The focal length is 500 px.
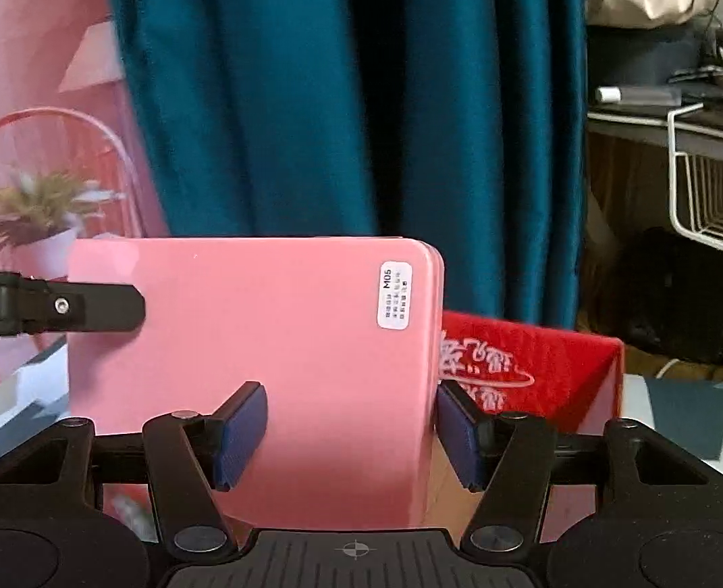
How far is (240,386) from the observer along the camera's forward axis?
0.459 ft

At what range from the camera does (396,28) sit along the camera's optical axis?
392mm

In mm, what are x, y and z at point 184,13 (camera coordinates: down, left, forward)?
(-254, 161, 388)

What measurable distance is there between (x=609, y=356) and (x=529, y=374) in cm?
6.2

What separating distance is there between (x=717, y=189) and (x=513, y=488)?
1.730ft

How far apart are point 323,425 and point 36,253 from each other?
0.939 m

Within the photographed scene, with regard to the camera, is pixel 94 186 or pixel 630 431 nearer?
pixel 630 431

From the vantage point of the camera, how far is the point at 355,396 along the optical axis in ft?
0.461

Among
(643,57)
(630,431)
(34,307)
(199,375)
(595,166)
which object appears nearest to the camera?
(630,431)

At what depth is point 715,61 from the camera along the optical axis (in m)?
0.479

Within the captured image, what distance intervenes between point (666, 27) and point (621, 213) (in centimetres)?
42.9

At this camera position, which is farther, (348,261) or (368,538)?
(348,261)

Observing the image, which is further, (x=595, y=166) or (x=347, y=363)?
(x=595, y=166)

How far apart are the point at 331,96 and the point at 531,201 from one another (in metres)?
0.219

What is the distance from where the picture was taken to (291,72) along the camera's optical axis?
0.394 metres

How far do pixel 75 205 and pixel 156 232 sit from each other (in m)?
0.183

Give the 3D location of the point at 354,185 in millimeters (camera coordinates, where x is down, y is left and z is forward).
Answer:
(-99, 7, 456)

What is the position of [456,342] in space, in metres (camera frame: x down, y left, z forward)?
(0.036, -0.070, 0.367)

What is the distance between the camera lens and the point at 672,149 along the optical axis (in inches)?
15.38

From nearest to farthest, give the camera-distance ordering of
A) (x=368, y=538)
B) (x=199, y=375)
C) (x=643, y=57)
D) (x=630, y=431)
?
(x=368, y=538) → (x=630, y=431) → (x=199, y=375) → (x=643, y=57)

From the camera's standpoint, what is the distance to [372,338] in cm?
14.1

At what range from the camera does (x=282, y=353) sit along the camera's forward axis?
149mm

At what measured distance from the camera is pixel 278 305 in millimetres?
151
